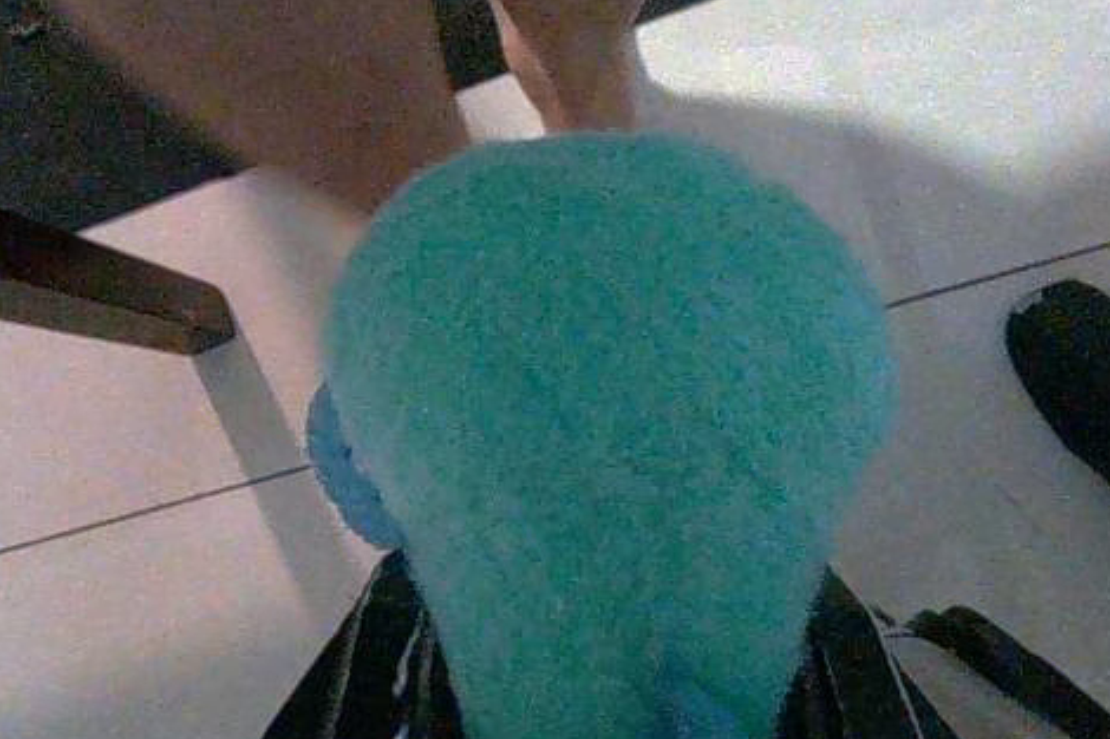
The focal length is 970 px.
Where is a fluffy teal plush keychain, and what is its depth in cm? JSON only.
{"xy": [605, 393], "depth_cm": 6.6}
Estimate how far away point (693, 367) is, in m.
0.066
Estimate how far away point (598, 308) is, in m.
0.068
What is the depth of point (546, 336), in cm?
6.7
